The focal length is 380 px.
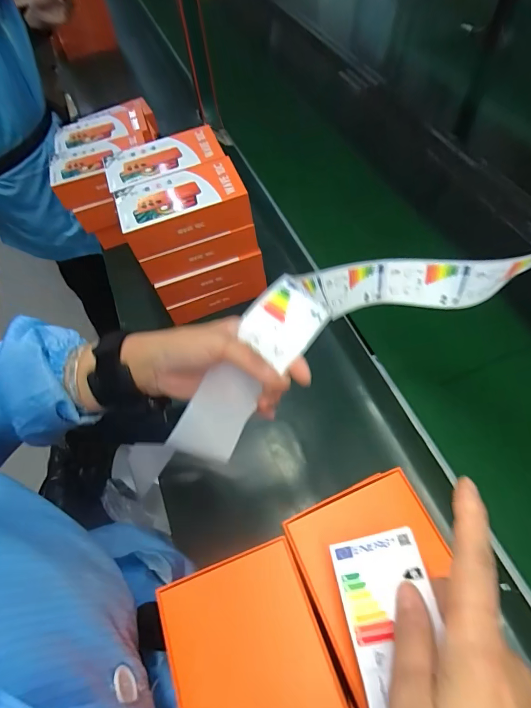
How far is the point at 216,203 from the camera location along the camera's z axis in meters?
0.550

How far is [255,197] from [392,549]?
793 mm

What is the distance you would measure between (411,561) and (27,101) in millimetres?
1087

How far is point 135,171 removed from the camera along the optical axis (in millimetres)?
592

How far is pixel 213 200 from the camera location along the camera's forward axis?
54.7cm

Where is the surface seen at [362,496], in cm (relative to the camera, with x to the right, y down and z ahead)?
(7.2, 10.6, 28.4)

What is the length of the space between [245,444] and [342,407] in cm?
16.6

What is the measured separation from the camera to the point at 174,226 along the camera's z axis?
0.551 m

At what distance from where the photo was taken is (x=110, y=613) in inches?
8.74

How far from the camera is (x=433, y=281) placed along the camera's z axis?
0.454 metres

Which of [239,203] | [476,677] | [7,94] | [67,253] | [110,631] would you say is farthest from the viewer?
[67,253]

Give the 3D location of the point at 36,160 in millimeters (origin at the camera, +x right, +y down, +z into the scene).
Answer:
(-536, -454, 898)

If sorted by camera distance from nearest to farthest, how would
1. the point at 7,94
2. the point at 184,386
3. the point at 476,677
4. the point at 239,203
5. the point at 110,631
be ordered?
the point at 476,677, the point at 110,631, the point at 184,386, the point at 239,203, the point at 7,94

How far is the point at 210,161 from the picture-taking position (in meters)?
0.583

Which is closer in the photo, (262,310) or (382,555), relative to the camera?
(382,555)

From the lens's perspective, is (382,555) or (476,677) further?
(382,555)

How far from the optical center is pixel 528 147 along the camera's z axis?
1416 millimetres

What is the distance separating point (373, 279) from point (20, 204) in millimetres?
916

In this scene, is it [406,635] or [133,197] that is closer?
[406,635]

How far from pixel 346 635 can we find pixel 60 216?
3.524 feet

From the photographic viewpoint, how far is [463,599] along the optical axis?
169 millimetres

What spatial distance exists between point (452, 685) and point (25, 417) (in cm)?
30.8

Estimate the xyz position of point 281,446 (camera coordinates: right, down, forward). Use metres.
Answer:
(0.025, 0.144, 0.597)
